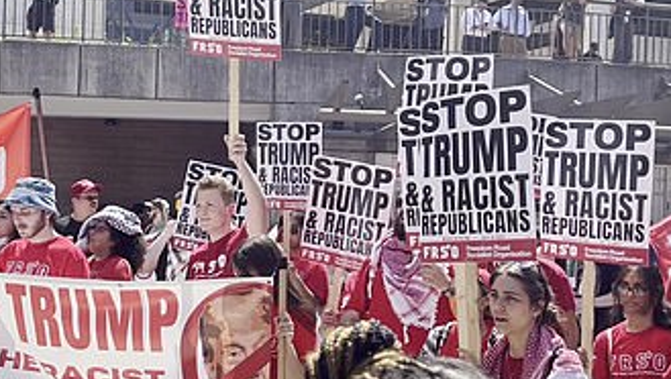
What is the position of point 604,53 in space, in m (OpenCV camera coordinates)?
(4.24, -2.14, 20.10)

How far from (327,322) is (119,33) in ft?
39.9

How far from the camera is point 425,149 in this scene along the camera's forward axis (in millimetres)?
6100

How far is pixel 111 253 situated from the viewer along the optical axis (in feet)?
26.3

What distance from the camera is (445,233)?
591cm

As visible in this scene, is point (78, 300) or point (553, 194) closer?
point (78, 300)

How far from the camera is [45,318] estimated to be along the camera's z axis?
582 cm

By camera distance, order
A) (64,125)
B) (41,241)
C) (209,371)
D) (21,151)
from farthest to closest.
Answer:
(64,125)
(21,151)
(41,241)
(209,371)

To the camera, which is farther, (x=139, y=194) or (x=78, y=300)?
(x=139, y=194)

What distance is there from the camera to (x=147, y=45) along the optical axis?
1840 centimetres

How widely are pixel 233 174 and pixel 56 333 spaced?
18.9ft

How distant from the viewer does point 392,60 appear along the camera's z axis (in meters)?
18.7

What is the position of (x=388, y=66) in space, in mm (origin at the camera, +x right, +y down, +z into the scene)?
(783, -1834, 18679)

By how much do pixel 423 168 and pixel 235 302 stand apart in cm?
116

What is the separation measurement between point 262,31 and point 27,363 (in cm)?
349

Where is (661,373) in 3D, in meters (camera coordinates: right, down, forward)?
(1.38, 0.78, 5.44)

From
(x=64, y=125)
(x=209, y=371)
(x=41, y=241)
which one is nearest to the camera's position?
(x=209, y=371)

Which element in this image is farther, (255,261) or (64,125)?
(64,125)

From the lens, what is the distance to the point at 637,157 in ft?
22.9

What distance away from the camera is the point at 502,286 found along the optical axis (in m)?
4.97

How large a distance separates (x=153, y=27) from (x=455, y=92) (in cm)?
1306

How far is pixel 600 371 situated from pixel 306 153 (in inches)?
177

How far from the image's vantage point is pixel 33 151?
2036 cm
